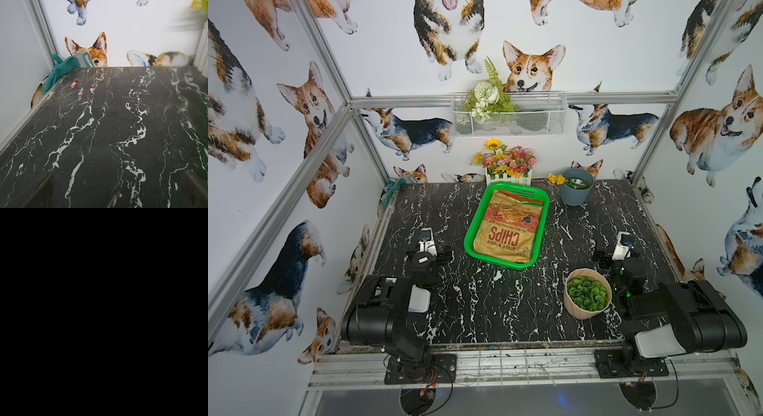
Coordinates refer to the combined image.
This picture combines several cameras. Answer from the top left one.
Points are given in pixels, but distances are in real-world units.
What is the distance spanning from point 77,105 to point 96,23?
0.260 m

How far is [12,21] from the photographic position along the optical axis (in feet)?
1.203

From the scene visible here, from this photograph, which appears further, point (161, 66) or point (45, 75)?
point (45, 75)

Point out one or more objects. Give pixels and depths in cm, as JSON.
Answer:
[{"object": "teal cloth", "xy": [61, 68], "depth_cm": 46.4}]

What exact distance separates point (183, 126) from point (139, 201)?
0.146 meters

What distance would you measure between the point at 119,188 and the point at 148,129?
108 mm

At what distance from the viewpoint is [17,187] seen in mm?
208

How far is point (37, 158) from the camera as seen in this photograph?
239mm

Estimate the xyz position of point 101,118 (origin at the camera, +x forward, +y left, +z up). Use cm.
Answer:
(28.4, 0.3, -2.8)

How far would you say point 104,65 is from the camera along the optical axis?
49.7 cm

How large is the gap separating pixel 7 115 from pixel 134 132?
0.319m

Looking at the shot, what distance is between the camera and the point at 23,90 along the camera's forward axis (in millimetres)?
409

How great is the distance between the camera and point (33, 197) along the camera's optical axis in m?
0.080

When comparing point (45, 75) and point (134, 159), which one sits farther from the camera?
point (45, 75)

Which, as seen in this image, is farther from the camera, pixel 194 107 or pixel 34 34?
pixel 34 34

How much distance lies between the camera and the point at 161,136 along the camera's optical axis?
22.5 centimetres

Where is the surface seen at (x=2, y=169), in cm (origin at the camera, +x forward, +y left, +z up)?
(23.5, 16.0, -9.9)

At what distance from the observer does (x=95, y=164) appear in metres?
0.211
